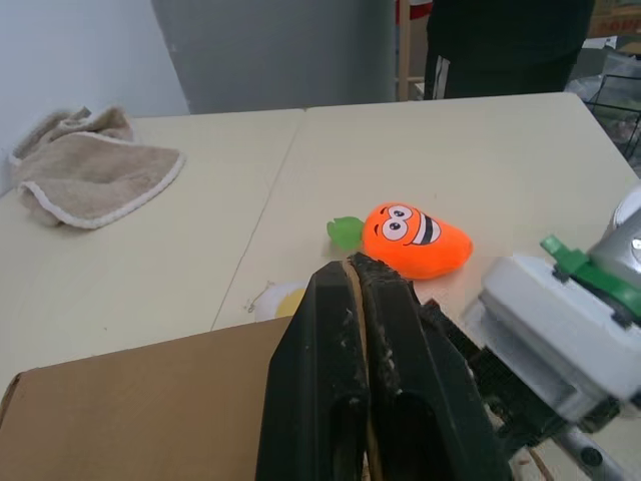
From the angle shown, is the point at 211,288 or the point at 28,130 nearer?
the point at 211,288

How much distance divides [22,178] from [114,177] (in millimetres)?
100

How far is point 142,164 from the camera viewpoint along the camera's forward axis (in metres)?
0.52

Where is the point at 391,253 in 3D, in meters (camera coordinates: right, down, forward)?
(0.056, 0.008, 0.313)

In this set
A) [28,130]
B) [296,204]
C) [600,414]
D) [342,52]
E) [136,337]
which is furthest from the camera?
[342,52]

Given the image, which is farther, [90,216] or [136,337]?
[90,216]

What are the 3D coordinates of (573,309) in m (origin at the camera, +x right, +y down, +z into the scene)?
(0.067, 0.017, 0.103)

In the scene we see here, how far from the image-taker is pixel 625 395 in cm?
9.6

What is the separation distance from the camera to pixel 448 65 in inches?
29.91

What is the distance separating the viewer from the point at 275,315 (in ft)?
0.92

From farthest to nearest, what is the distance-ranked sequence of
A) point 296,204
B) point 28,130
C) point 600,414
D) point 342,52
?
point 342,52 → point 28,130 → point 296,204 → point 600,414

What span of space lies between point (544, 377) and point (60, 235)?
0.49 meters

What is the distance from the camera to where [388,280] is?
0.258 feet

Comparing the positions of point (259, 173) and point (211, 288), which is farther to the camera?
point (259, 173)

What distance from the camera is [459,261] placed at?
0.32 meters

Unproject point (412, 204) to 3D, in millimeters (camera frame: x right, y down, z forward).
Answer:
(93, -39, 400)

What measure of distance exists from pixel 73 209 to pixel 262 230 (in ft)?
0.73

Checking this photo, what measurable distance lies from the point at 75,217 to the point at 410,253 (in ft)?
1.19

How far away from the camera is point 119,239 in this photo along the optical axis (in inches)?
16.79

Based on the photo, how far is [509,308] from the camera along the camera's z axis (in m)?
0.11

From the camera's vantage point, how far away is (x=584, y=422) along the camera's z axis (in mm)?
113

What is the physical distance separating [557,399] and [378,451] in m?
0.08

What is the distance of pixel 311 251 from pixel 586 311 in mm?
281
